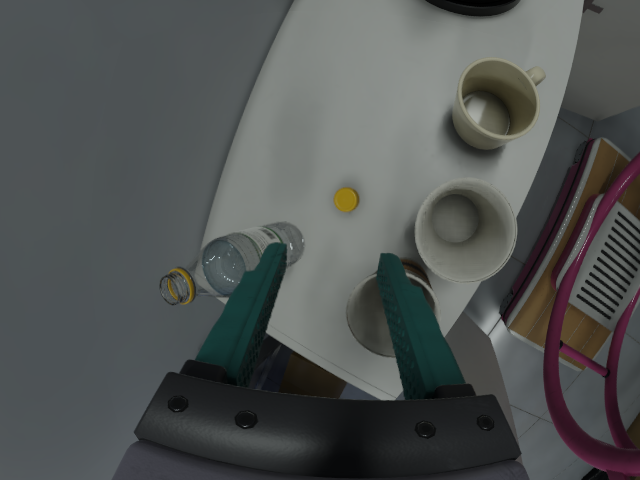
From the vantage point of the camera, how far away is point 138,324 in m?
0.395

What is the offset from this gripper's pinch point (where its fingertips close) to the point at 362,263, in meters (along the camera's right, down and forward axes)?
(0.048, 0.018, 0.208)

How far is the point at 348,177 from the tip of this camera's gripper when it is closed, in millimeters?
216

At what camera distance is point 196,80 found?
28.9 cm

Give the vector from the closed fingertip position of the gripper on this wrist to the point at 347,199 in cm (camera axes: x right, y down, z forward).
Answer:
(2.6, -6.2, 18.7)

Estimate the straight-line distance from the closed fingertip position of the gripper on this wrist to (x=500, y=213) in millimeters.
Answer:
173

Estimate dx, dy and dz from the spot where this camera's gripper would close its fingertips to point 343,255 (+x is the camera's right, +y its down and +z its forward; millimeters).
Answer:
(24, 8, 215)

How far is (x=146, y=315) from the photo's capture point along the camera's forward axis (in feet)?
1.333

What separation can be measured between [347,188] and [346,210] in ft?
0.089

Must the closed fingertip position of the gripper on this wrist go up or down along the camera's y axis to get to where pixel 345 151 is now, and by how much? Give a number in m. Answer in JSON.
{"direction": "up", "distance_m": 0.124}

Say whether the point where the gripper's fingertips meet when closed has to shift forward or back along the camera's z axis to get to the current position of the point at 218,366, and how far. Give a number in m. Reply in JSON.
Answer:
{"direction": "back", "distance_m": 0.097}

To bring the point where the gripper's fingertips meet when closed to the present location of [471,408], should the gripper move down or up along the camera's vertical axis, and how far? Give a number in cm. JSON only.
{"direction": "down", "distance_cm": 2.7}

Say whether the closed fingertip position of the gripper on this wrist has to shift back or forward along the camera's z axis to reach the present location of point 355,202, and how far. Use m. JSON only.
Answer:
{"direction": "forward", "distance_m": 0.184}

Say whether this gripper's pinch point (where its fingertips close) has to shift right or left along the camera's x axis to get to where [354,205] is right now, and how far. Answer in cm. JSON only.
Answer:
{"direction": "right", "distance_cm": 3.5}

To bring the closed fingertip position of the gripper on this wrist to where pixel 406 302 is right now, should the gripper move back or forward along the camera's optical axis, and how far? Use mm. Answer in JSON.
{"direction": "back", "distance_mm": 53}

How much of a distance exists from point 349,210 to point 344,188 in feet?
0.091

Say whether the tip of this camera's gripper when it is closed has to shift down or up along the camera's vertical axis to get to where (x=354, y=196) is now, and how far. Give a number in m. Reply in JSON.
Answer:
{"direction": "up", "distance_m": 0.065}

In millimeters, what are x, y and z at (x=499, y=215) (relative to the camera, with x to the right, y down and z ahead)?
(166, -23, 235)

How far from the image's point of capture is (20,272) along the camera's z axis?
17.9cm

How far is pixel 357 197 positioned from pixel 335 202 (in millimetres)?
28
